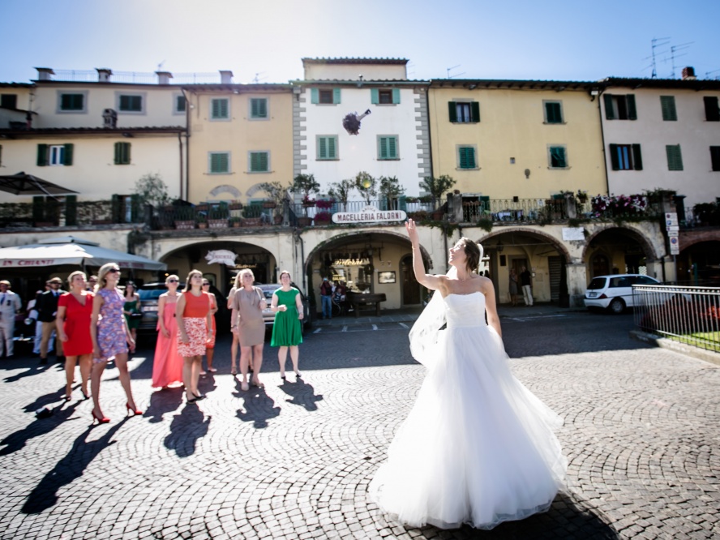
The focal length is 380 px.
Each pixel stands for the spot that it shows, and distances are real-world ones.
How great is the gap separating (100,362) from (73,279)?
135cm

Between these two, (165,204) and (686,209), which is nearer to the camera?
(165,204)

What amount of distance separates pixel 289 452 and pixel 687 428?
3.92 metres

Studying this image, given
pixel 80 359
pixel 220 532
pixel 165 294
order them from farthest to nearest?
pixel 165 294 → pixel 80 359 → pixel 220 532

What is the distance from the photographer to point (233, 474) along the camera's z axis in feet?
10.4

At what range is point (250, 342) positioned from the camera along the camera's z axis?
6.14 metres

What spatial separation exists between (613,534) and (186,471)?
3.13 metres

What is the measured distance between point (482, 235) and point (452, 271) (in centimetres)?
1550

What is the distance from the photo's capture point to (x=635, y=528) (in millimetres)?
2338

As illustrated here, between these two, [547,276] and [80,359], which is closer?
[80,359]

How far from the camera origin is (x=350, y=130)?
20.8m

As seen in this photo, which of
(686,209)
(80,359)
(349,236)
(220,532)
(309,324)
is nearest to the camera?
(220,532)

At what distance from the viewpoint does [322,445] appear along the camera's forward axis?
146 inches

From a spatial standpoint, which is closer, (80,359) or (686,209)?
(80,359)

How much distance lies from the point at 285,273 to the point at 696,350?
300 inches

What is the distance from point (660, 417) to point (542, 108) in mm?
22388

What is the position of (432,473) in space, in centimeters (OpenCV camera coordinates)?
(45, 129, 243)

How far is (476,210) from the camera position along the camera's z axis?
1895 cm

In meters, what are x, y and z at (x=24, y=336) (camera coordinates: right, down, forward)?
(-10.17, 2.03, 11.29)

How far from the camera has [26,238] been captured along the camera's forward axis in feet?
53.6

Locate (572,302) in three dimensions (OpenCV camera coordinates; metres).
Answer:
(9.75, 1.51, 17.92)

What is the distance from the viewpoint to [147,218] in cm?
1676

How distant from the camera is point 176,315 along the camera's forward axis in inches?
213
